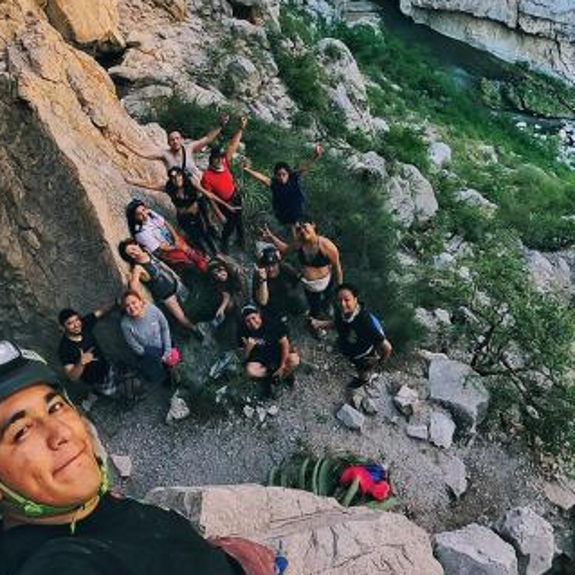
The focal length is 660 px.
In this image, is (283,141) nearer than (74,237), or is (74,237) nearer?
(74,237)

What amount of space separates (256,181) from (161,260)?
2236 millimetres

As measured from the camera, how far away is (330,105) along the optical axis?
11.0 m

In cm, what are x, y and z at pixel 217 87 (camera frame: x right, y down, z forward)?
(-105, -304, 958)

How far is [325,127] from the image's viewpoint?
10517 mm

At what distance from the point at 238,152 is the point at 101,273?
3.21 metres

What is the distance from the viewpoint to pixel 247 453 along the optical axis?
5.63m

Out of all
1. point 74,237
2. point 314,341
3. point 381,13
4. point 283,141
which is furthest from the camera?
point 381,13

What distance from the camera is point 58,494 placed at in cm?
235

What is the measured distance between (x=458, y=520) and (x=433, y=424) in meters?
0.76

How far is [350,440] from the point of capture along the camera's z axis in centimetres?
576

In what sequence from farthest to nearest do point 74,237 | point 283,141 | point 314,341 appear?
1. point 283,141
2. point 314,341
3. point 74,237

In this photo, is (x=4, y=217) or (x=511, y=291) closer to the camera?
(x=4, y=217)

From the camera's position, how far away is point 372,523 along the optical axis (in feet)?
14.8

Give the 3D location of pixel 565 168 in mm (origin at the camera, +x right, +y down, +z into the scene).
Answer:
(7551, -3286, 17275)

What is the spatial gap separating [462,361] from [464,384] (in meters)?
0.46

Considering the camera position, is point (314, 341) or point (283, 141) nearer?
point (314, 341)

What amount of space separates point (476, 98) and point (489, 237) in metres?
13.1

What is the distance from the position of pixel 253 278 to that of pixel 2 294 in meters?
2.19

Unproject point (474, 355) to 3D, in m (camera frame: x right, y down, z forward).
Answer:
(1.82, 0.61, 6.49)

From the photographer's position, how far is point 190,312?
623 cm

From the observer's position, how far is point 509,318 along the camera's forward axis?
23.1 ft

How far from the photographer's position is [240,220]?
22.2ft
